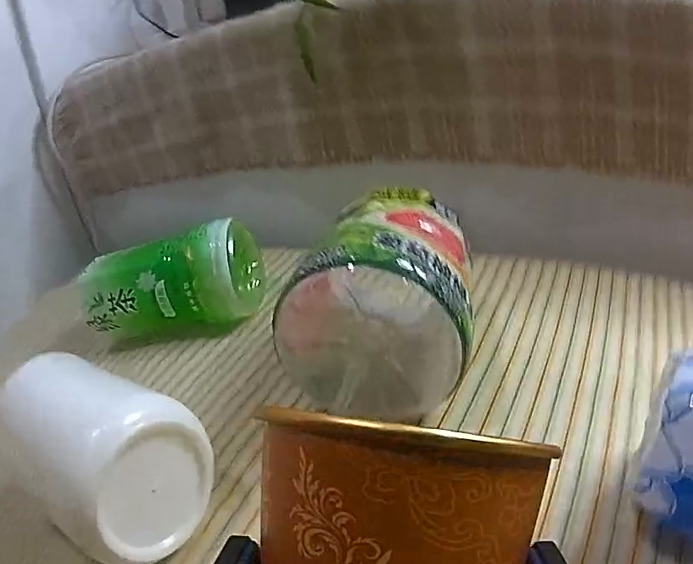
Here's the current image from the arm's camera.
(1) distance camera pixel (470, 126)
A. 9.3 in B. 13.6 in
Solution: B
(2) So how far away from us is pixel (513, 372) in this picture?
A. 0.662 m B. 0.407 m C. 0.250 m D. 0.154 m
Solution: C
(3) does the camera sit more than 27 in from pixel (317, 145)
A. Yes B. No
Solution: B
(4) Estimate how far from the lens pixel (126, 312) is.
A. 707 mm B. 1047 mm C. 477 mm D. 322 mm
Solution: D
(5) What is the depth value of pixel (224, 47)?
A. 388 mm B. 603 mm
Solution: A
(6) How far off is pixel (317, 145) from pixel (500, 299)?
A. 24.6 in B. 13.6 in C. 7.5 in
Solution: C
